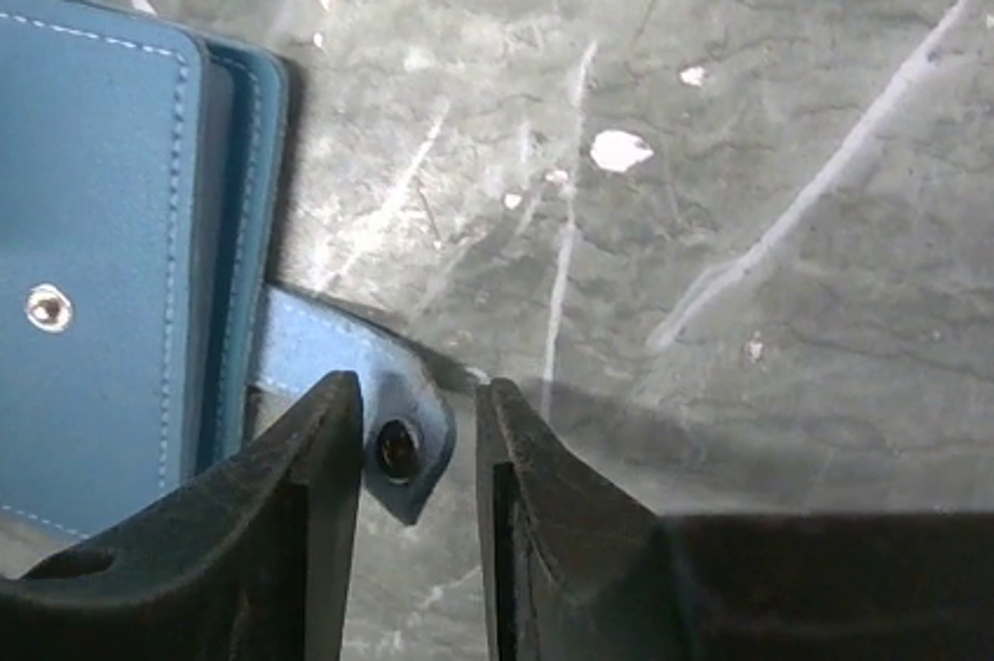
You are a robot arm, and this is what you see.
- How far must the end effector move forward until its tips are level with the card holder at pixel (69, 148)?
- Roughly 0.025 meters.
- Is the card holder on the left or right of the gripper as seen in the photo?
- Pretty sure it's left.
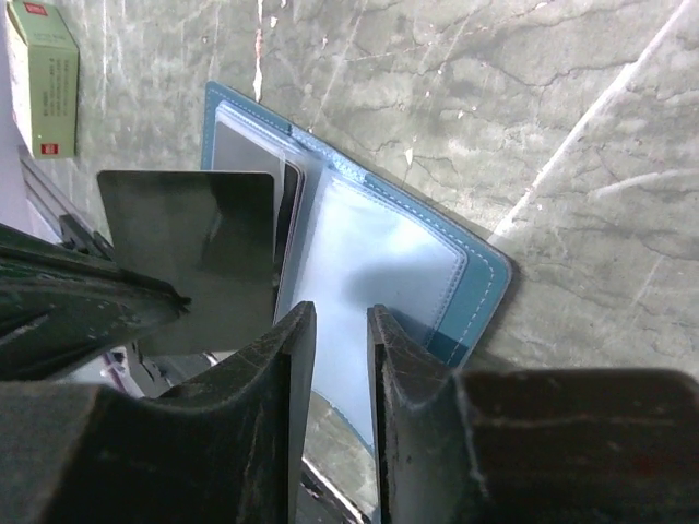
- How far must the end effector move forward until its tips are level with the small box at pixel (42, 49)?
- Roughly 0.229 meters.
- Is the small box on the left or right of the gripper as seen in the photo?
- Pretty sure it's left.
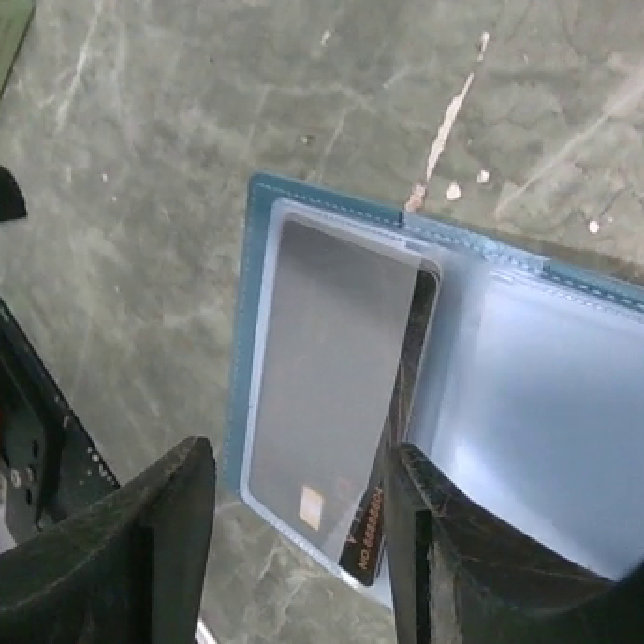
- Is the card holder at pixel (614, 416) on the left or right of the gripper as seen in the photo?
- Pretty sure it's right.
